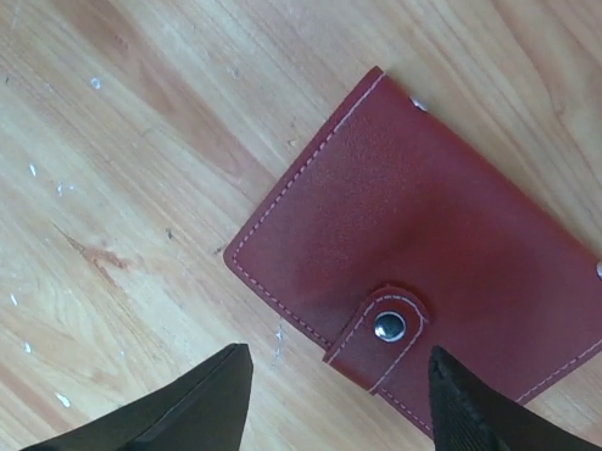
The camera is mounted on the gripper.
the card holder width across: 10.3 centimeters
the card holder depth value: 15.3 centimeters
